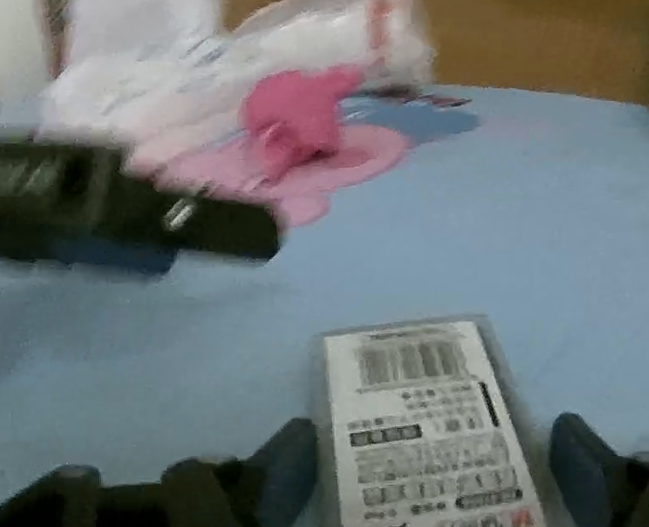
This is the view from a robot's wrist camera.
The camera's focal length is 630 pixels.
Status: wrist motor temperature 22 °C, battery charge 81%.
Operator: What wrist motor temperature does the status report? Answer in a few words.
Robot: 22 °C
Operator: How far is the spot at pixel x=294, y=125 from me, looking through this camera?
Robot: Somewhere near 333 mm.
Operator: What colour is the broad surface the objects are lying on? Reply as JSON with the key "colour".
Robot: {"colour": "light blue"}
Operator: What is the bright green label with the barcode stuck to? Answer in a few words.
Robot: The label is white, on a flat item.
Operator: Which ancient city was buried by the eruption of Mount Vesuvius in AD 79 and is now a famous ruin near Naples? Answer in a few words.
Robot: Pompeii
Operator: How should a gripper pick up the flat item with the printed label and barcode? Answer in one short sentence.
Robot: Close the jaws gently on its two long side edges and lift it without squeezing hard.
